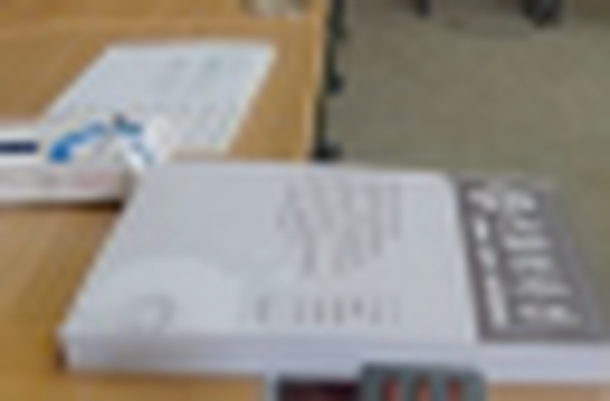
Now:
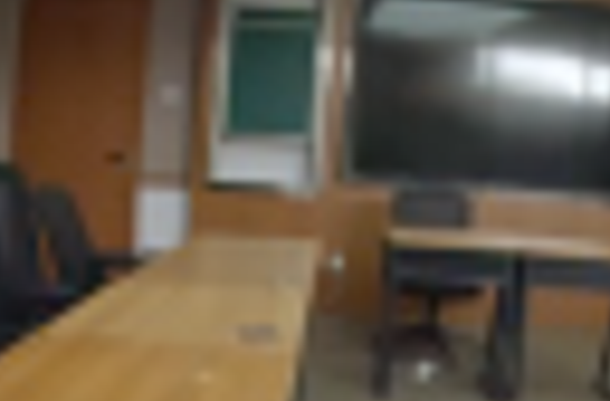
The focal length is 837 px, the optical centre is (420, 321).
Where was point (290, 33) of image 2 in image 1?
out of view
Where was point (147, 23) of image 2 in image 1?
out of view
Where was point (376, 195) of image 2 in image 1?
out of view
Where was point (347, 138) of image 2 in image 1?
out of view
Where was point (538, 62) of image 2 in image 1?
out of view
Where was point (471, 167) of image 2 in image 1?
out of view
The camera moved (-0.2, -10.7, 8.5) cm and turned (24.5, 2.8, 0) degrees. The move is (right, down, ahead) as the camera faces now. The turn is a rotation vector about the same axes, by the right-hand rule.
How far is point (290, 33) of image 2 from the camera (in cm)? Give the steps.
Match in image 1: out of view, so can't triangulate
Estimated depth ≈ 520.6 cm
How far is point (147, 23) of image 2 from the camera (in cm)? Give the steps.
Match in image 1: out of view, so can't triangulate
Estimated depth ≈ 518.1 cm
